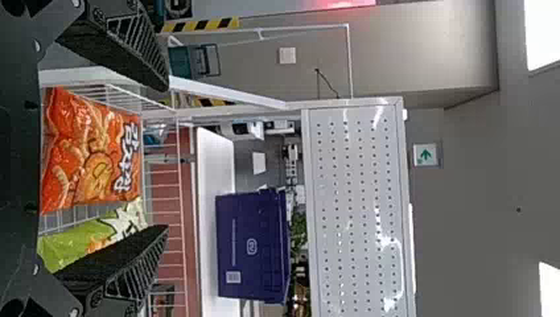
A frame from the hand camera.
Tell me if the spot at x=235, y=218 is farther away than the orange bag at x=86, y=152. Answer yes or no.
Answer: Yes.
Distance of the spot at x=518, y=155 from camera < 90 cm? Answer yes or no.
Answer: No.
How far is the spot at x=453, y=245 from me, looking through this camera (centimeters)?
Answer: Approx. 279.2 cm.
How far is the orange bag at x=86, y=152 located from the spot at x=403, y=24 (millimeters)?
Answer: Approx. 2352 mm.
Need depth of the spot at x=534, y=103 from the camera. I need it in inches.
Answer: Approx. 69.6 in.
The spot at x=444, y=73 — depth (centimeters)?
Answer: Approx. 209.4 cm.
